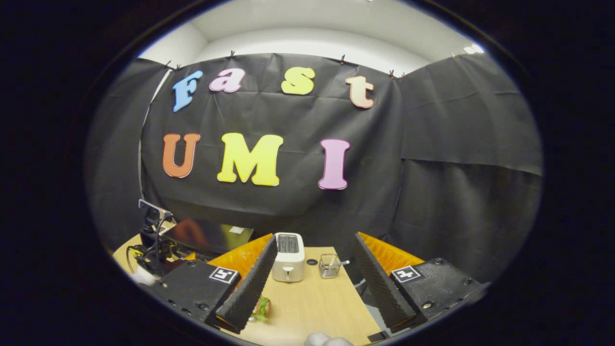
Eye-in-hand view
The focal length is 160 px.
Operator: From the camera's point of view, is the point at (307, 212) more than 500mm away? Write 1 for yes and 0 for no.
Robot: 1
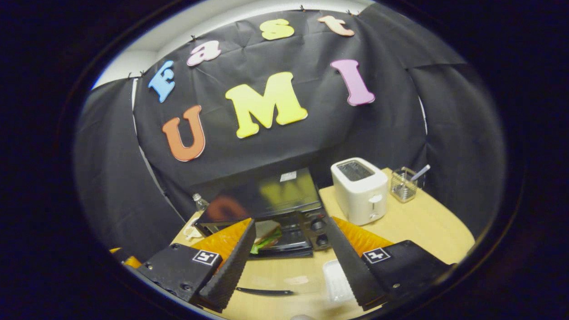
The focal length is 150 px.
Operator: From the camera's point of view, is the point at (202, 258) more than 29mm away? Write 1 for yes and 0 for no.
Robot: 1
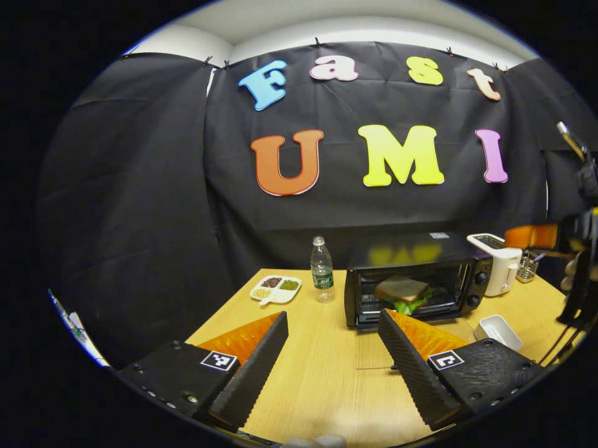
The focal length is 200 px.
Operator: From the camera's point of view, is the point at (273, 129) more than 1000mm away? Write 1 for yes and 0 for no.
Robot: 0
